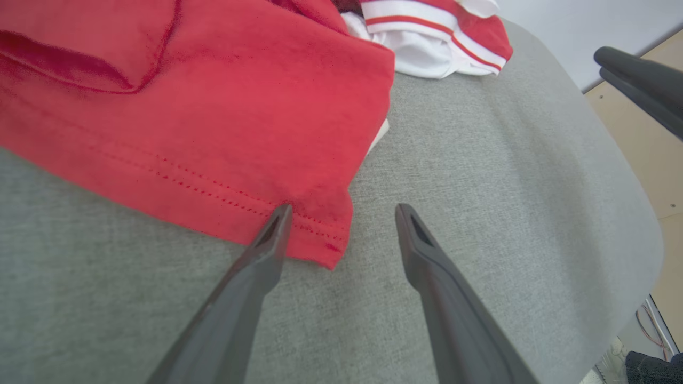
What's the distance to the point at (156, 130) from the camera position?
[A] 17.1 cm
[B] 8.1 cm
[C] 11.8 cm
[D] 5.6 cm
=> [B] 8.1 cm
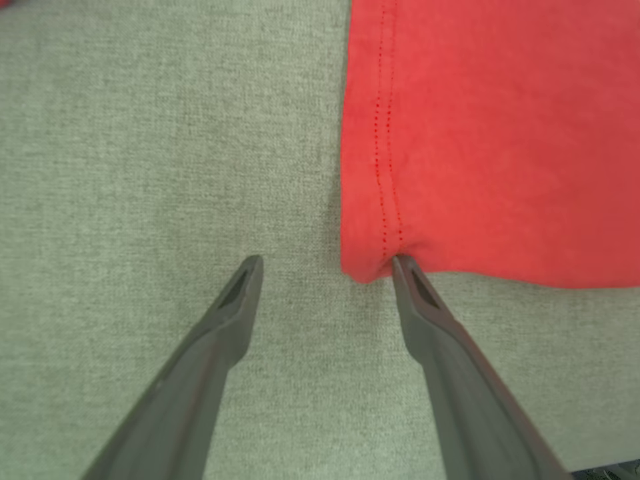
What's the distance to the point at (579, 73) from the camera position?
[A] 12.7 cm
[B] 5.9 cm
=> [A] 12.7 cm
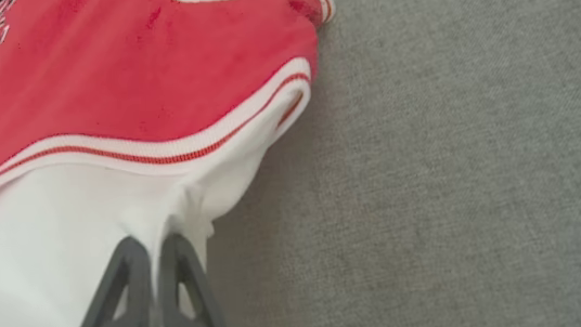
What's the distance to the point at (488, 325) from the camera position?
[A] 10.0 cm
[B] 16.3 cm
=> [B] 16.3 cm
